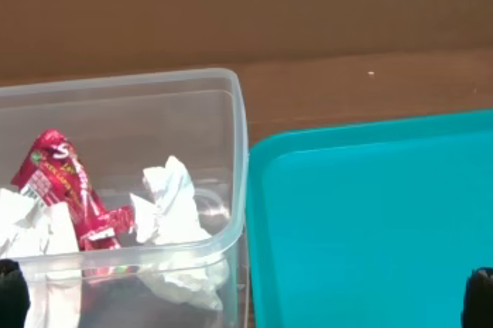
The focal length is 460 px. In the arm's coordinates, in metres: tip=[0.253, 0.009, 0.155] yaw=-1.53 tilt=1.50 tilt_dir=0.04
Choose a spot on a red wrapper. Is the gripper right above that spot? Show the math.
Red wrapper: at (52, 177)
Spot straight below the gripper: below the picture
Gap right in the picture ≈ -0.154 m
Gap up in the picture ≈ 0.210 m
Picture right, in the arm's axes = (cos(yaw), sin(yaw)) = (cos(-1.53), sin(-1.53)) = (0.041, -0.999)
Picture up, in the arm's axes = (-sin(yaw), cos(yaw)) = (0.999, 0.041)
Move = gap right × picture right + gap up × picture up = -0.154 × (0.041, -0.999) + 0.210 × (0.999, 0.041) = (0.203, 0.162) m
Target = tip + move = (0.253, 0.009) + (0.203, 0.162) = (0.456, 0.171) m
Distance to move = √(0.203² + 0.162²) = 0.260 m
Lined up (within 0.02 m)? 0.260 ≥ 0.02, so no
